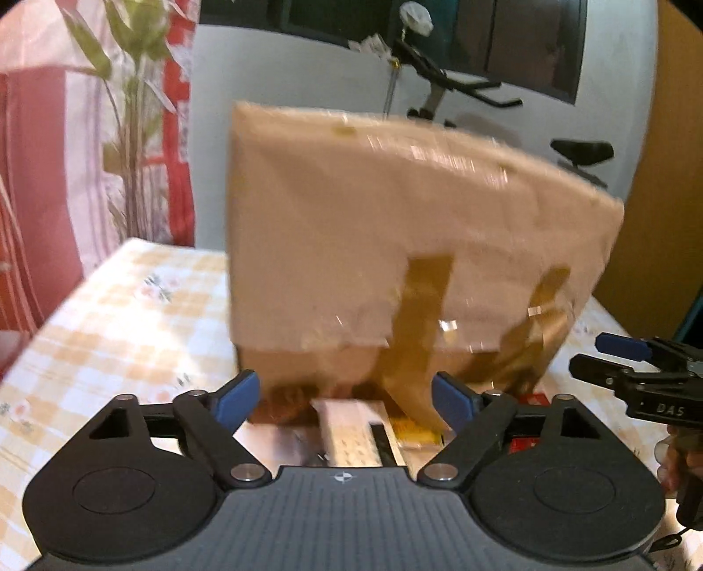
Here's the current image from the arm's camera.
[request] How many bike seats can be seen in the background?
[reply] There is one bike seat.
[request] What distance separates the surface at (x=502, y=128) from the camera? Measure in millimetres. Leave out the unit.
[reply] 1174
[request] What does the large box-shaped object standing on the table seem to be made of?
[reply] It seems to be made of cardboard or brown paper, with tape on it.
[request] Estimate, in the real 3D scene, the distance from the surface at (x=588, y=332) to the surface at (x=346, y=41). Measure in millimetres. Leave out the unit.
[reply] 1543
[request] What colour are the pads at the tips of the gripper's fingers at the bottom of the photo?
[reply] Dark blue
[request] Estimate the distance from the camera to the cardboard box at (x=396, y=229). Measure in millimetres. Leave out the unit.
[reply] 163
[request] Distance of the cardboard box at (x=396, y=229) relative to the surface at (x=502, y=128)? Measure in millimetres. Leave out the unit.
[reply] 1402
